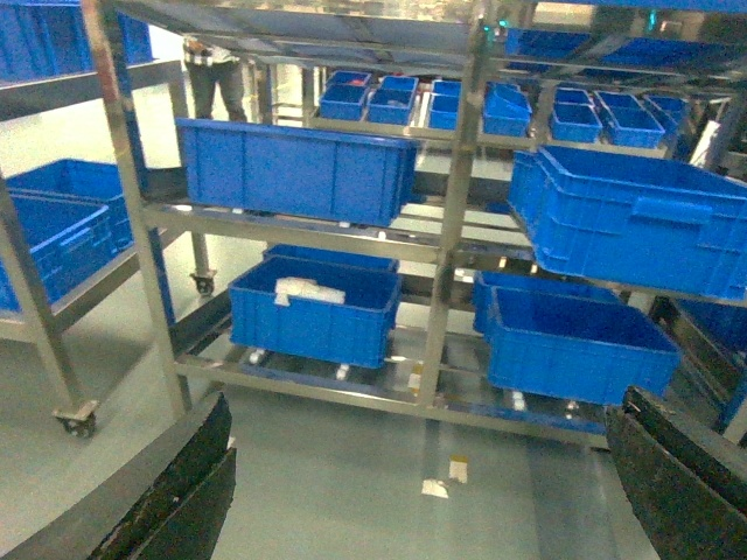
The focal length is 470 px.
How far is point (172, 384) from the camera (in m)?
1.230
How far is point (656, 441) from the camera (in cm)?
8.8
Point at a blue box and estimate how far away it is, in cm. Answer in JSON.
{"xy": [281, 169], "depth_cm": 95.8}
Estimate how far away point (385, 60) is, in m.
1.192
